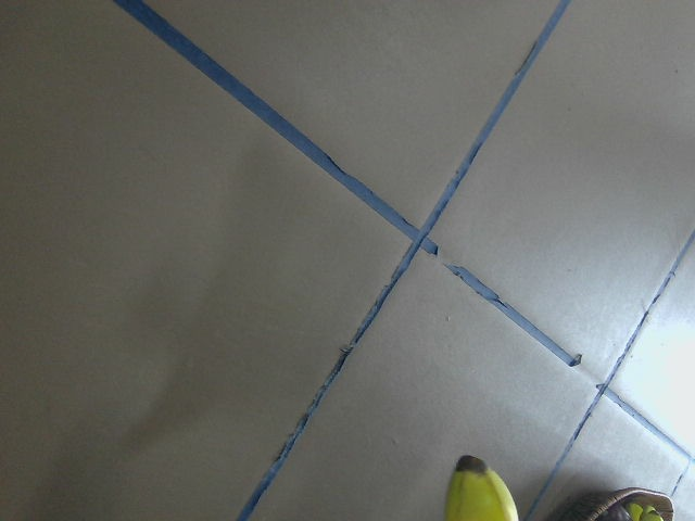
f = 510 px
Prompt: Is the point at x=552, y=394 nearer to the camera than the point at x=346, y=293, or the other way round? Tell me briefly.
Response: The point at x=346, y=293 sits closer.

Prompt: 600 mm: is the point at x=151, y=275 farther than that from the camera? (yes/no)
Response: No

Prompt: Is the point at x=575, y=42 out past 700 mm from the camera? (yes/no)
Response: No

Prompt: At what distance from the camera does the point at x=240, y=115 appear (mm)? A rough figure will do. Tell me briefly.
Response: It's about 316 mm away.

Prompt: Does the point at x=580, y=467 appear deeper in the image than the point at x=434, y=295? (yes/no)
Response: Yes

